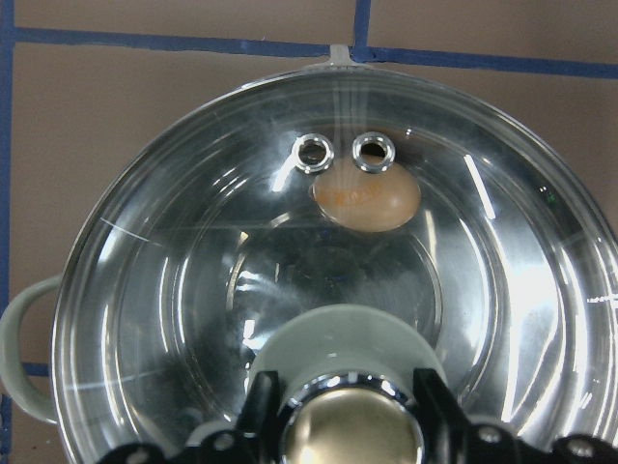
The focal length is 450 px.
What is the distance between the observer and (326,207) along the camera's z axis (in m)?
0.24

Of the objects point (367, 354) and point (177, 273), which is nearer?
point (367, 354)

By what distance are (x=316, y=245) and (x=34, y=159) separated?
0.21 meters

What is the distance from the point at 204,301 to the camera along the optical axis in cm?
24.3

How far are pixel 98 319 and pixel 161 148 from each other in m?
0.08

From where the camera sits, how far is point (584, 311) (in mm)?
196

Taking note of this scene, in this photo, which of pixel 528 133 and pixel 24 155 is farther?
pixel 24 155

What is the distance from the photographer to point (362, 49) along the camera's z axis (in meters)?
0.30

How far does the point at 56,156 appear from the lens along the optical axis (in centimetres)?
31.1

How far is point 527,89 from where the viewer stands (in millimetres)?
305

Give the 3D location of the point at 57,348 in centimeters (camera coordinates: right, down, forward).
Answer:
(-10.8, 5.0, 18.7)

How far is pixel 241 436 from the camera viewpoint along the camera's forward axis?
0.11 meters

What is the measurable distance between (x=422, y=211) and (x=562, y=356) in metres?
0.09

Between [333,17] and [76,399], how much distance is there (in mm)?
268

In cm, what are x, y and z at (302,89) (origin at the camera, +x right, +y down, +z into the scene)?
(-0.5, -6.2, 19.8)

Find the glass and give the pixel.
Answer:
(367, 199)

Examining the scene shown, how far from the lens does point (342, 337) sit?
5.95 inches

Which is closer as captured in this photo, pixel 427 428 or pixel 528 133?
pixel 427 428
